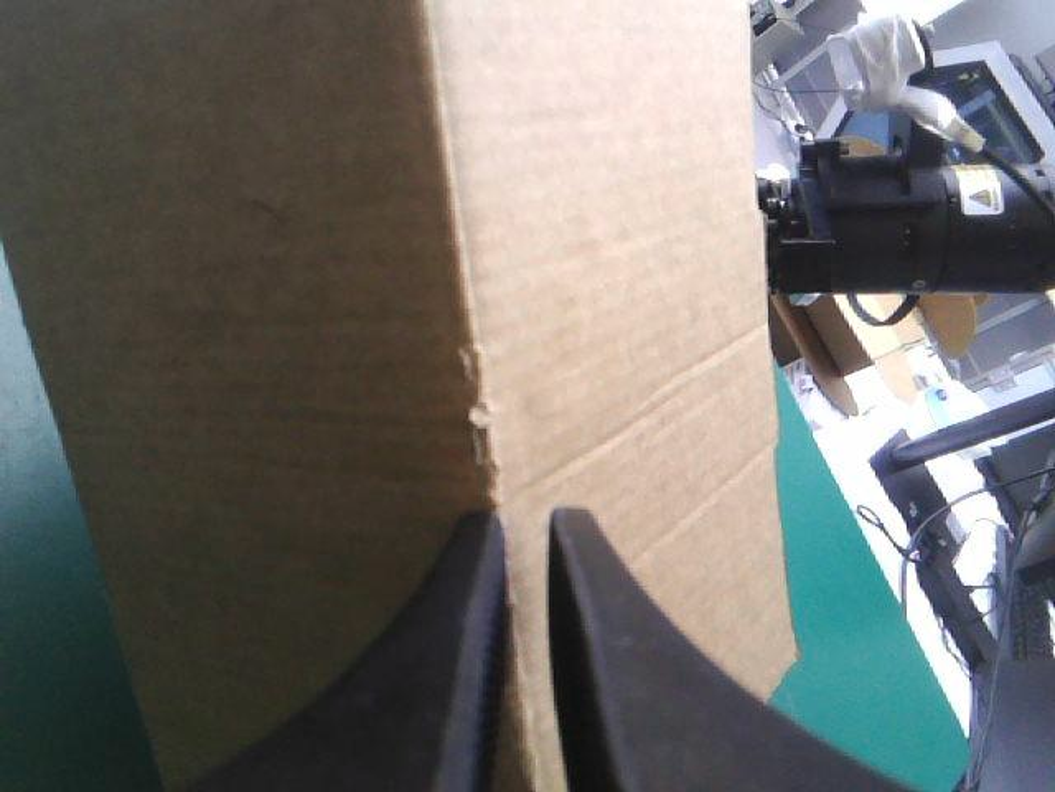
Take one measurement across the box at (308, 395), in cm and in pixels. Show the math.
Actual span ≈ 16.2 cm
Opposite edges: (50, 395), (772, 395)
Span in pixels = 772 − 50 = 722 px
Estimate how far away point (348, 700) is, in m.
0.07
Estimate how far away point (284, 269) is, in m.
0.12
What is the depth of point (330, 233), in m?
0.12
